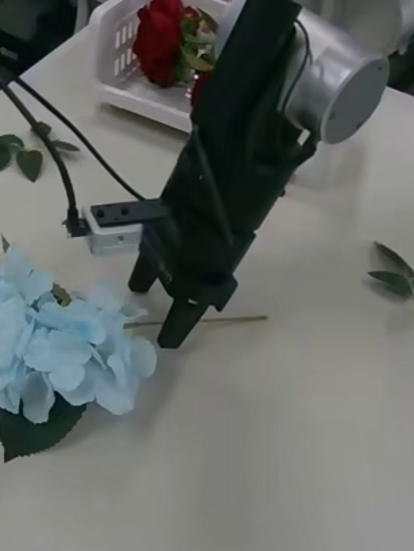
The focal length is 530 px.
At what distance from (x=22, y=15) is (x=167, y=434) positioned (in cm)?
239.9

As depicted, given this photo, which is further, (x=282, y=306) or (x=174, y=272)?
(x=282, y=306)

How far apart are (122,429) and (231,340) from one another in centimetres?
15.2

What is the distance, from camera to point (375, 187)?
0.823 m

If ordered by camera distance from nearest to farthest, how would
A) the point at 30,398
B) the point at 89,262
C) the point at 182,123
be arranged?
1. the point at 30,398
2. the point at 89,262
3. the point at 182,123

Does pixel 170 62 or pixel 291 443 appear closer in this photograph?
pixel 291 443

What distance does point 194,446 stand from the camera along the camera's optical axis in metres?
0.433

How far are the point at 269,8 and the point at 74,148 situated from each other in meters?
0.397

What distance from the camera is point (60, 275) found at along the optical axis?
53.4 cm

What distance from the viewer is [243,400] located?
0.479 m

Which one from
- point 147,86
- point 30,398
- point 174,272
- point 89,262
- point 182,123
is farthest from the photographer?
point 147,86

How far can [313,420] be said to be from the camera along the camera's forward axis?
1.583ft

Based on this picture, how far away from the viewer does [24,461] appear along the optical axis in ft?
1.267

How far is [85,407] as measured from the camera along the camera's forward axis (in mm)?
413

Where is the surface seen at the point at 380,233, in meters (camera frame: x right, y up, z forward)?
(0.236, 0.055, 0.739)

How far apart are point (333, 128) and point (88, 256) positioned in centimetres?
29.3

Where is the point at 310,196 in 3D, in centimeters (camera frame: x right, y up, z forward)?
(14.4, 10.9, 76.2)

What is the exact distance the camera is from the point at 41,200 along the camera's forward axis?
2.006ft

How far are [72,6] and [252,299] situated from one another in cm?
220.4

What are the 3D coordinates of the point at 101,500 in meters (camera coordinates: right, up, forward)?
(-0.079, -0.170, 0.380)

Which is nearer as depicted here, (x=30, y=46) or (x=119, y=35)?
(x=119, y=35)

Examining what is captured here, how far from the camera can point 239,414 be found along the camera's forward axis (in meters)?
0.467

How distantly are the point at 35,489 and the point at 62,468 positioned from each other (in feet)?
0.085
